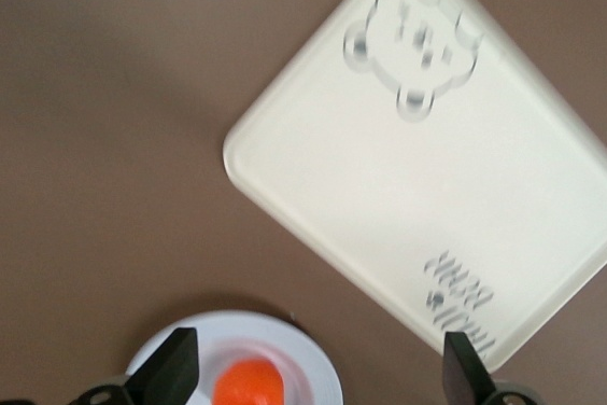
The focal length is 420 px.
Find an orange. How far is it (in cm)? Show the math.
Pixel: (249, 400)
Edge pixels: (212, 399), (284, 399)
Size in pixels = 284 - 212 = 72 px
True size ≈ 6.9 cm
Depth = focal length · true size / size in pixels = 420 · 6.9 / 72 = 40.2 cm
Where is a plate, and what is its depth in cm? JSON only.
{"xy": [313, 379], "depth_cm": 42.3}
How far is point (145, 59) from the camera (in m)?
0.367
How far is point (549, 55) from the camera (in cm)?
39.9
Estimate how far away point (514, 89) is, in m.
0.401
